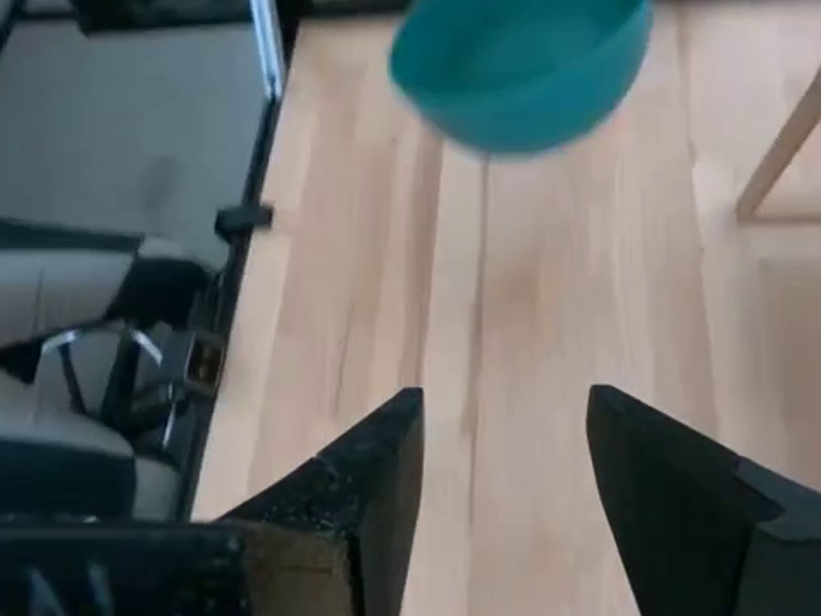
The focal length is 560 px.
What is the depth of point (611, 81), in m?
0.26
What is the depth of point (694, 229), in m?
0.48
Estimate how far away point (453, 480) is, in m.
0.44
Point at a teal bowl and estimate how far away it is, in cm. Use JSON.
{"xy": [513, 69], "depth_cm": 33.1}
